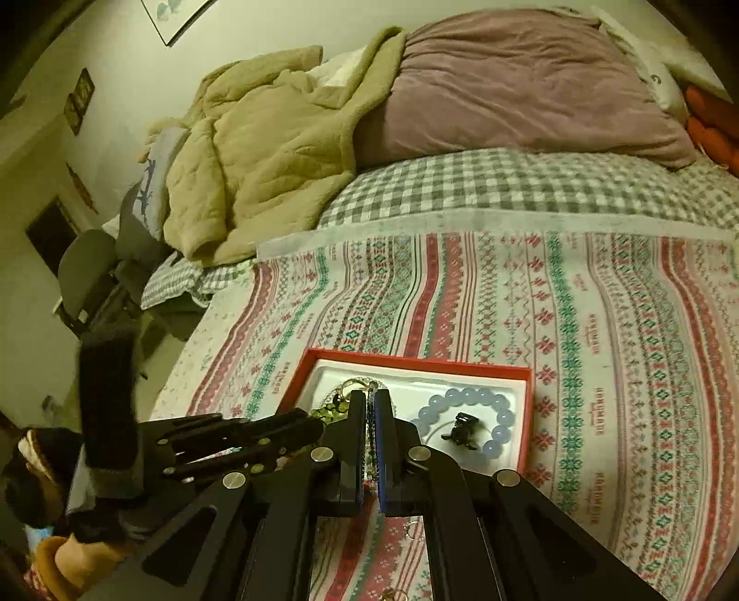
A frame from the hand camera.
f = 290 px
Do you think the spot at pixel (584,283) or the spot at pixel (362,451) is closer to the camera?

The spot at pixel (362,451) is closest.

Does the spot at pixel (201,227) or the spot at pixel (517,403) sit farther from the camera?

the spot at pixel (201,227)

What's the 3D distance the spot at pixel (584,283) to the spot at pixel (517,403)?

They're about 17.6 cm apart.

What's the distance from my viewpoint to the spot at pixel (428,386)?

That's 20.1 cm.

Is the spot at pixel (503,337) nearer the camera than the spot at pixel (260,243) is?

yes

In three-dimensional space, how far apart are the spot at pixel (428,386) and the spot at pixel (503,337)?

About 9.5 cm apart.

